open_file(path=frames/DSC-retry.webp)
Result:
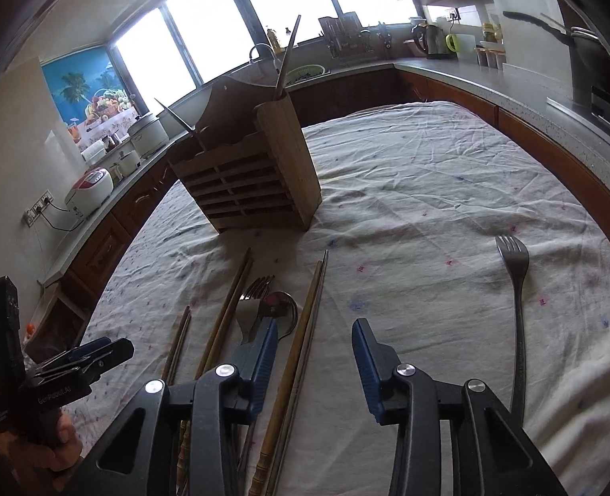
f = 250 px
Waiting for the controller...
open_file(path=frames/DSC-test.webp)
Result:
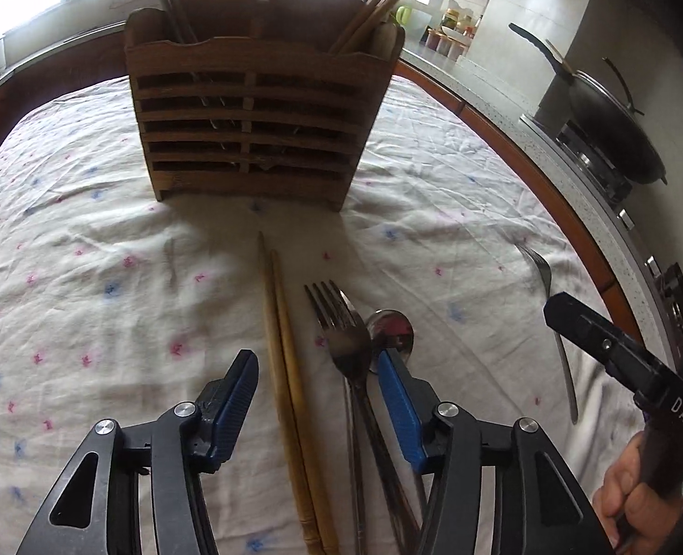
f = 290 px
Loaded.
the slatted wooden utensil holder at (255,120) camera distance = 0.141 m.
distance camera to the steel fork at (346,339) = 0.143 m.
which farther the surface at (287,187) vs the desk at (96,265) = The surface at (287,187).
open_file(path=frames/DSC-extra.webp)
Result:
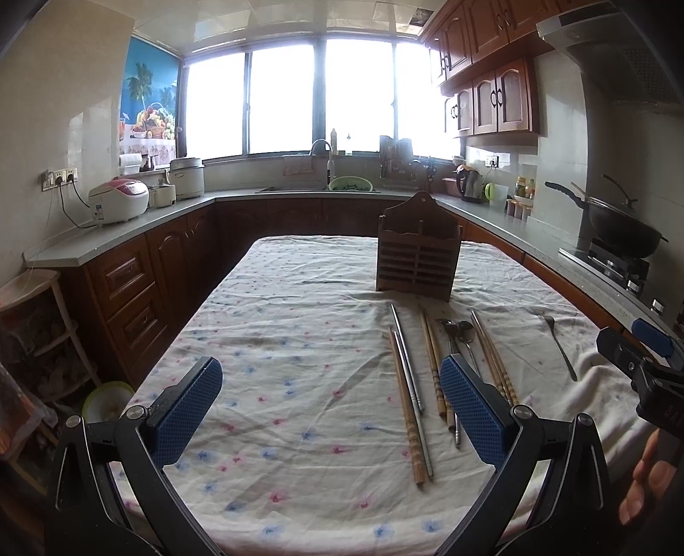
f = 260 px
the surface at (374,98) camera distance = 1.886 m.
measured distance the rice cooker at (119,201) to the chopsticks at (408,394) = 1.343 m.
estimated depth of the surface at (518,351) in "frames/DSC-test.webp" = 0.185 m.
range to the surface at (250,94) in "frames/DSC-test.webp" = 0.127 m.
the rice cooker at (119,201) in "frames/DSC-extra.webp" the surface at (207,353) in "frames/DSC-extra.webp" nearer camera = The surface at (207,353) in "frames/DSC-extra.webp".
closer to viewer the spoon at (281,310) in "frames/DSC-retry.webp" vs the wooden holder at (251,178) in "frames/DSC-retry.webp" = The spoon.
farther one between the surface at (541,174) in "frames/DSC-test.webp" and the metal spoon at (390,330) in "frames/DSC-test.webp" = The surface at (541,174) in "frames/DSC-test.webp".
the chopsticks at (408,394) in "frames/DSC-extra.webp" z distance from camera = 0.260 m.
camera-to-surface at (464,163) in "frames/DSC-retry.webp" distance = 0.254 m.
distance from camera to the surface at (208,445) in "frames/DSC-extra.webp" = 0.193 m.
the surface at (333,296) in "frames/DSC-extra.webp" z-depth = 0.464 m.
